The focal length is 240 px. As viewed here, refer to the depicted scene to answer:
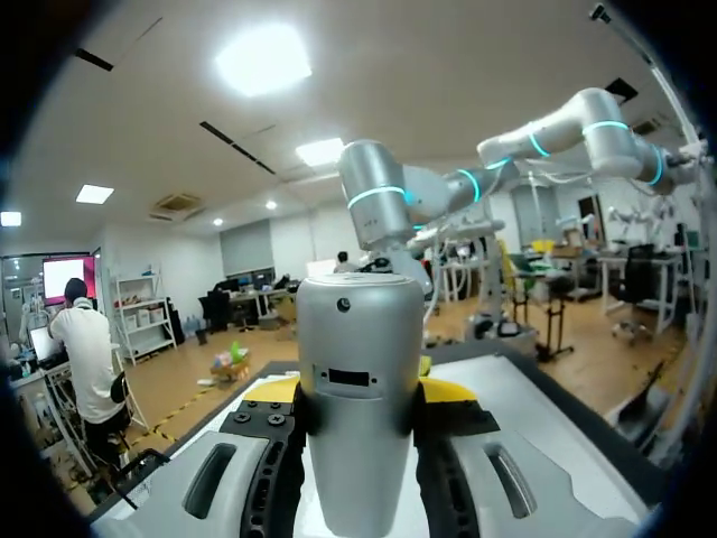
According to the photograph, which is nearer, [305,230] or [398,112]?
[398,112]

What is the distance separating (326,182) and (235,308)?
133.48 inches

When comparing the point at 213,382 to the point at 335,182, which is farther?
the point at 335,182

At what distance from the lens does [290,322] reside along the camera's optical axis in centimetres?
390.1

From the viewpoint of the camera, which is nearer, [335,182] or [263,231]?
[335,182]

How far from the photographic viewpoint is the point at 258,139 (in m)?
2.215

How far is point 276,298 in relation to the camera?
3.664 metres

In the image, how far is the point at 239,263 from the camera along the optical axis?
5012 millimetres

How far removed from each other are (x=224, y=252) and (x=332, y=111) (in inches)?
173.85

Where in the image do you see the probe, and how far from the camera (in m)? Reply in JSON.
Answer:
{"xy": [361, 382], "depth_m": 0.074}

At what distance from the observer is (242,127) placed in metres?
1.882

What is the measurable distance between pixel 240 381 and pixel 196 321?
333.6cm

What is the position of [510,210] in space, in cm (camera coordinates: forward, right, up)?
(394.2, 289.6, 133.7)

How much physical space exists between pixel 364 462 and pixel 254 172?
371.3 centimetres

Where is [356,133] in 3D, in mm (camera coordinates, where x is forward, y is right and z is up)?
(2584, -94, 1795)

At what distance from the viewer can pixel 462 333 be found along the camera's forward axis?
2.625m

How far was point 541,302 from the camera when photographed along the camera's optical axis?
2970 mm

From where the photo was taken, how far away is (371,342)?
0.073m
